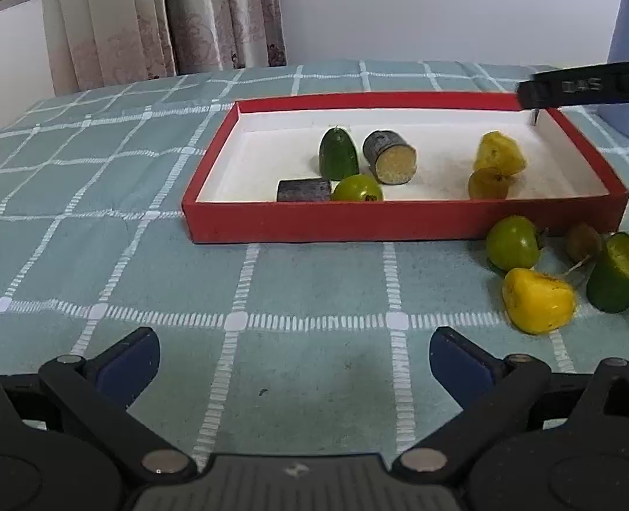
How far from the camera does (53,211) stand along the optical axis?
1.123 feet

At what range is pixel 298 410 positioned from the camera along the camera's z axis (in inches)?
7.83

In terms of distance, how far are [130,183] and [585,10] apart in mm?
1265

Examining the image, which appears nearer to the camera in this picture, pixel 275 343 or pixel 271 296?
pixel 275 343

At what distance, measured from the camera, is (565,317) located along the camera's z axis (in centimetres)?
20.9

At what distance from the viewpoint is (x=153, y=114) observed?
19.51 inches

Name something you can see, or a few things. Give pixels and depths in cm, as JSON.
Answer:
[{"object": "checked green cloth", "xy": [94, 247], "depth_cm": 30.0}, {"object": "yellow fruit", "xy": [498, 153], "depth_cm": 29.9}, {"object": "red tray", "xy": [406, 227], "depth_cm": 27.5}, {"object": "green cylinder", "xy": [618, 272], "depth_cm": 20.8}, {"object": "green fruit", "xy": [513, 243], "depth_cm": 24.2}, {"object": "small brown fruit", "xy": [583, 241], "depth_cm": 24.8}]

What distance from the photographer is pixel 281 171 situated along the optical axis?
36.4 centimetres

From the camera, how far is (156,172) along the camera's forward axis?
380 millimetres

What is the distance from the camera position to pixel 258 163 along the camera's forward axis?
37.7cm

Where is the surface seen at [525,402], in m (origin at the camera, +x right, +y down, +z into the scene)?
(0.042, 0.029, 0.076)

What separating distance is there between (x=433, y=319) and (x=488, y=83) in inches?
16.57

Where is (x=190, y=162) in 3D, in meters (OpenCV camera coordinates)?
(-0.115, -0.085, 0.390)

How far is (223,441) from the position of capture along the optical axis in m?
0.19

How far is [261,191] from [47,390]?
0.28 meters

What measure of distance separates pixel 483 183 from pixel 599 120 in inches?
11.32

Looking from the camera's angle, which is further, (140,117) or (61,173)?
(140,117)
